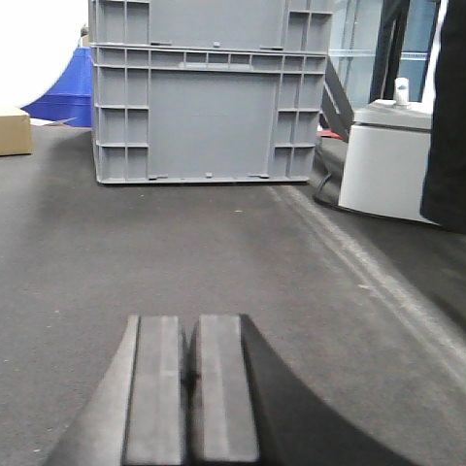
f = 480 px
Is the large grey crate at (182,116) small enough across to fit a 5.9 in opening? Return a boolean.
false
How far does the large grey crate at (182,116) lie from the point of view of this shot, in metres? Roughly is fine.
0.81 m
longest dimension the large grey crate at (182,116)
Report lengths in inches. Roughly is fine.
15 in
